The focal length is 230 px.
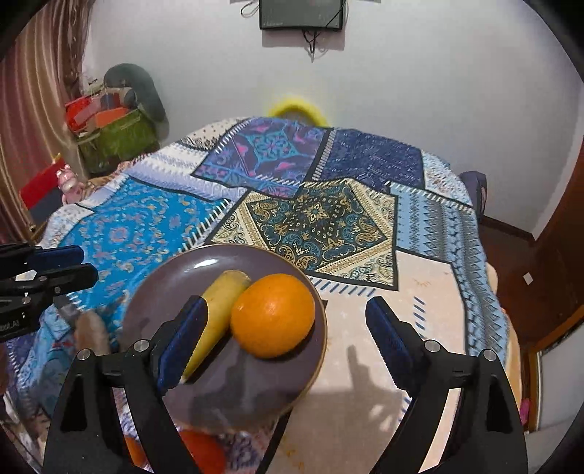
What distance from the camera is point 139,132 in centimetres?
113.0

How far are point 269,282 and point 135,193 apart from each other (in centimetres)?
34.6

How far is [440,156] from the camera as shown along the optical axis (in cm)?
100.0

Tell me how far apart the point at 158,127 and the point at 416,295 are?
67.87 inches

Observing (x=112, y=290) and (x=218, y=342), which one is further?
(x=112, y=290)

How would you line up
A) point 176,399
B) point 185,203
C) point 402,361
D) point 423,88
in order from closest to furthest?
point 402,361 → point 176,399 → point 185,203 → point 423,88

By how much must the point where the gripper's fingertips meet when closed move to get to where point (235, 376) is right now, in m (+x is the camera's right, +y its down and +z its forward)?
(-0.043, 0.075, 0.032)

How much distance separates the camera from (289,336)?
14.9cm

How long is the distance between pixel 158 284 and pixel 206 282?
0.179 ft

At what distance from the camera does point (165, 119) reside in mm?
1228

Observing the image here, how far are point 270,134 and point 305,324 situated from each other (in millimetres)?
422

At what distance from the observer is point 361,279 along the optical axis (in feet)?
0.789

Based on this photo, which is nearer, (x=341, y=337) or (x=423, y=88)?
(x=341, y=337)

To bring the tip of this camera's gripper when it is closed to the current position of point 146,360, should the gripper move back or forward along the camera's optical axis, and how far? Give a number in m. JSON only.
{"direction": "back", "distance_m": 0.068}

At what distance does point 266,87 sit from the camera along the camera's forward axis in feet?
3.293

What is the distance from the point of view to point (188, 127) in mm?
1255

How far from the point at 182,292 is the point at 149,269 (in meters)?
0.059

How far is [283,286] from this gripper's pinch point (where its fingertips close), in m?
0.031

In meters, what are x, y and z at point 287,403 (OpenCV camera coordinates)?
(0.002, 0.118, 0.134)

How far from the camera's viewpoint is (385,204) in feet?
1.067

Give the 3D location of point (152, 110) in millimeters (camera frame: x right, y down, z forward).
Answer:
(-855, -844, 1085)

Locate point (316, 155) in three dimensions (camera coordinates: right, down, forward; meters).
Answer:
(0.062, -0.173, 0.425)

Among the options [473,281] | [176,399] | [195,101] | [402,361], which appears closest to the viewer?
[402,361]

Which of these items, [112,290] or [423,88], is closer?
[112,290]

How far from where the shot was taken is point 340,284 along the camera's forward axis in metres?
0.238

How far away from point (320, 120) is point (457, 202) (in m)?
0.963

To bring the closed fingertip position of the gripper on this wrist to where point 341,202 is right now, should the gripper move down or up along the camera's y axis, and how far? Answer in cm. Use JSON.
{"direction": "up", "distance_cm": 9.3}
